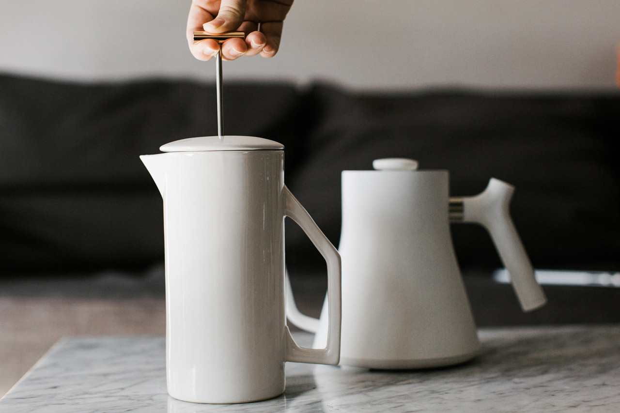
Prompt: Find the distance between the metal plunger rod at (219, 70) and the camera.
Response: around 30.9 inches

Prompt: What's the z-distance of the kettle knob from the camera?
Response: around 34.2 inches

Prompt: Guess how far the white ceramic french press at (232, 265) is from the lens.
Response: around 29.4 inches

